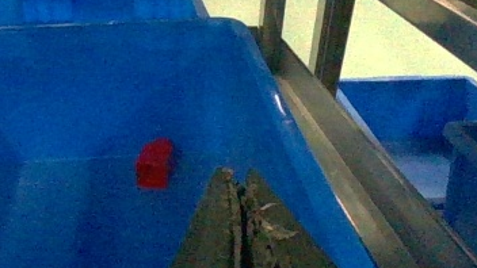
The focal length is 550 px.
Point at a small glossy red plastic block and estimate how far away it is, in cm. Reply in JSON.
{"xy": [155, 167], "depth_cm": 57.2}
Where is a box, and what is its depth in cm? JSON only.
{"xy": [83, 0], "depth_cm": 100.3}
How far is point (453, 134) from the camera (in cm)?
72.5
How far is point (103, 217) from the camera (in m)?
0.546
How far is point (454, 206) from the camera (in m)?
0.738
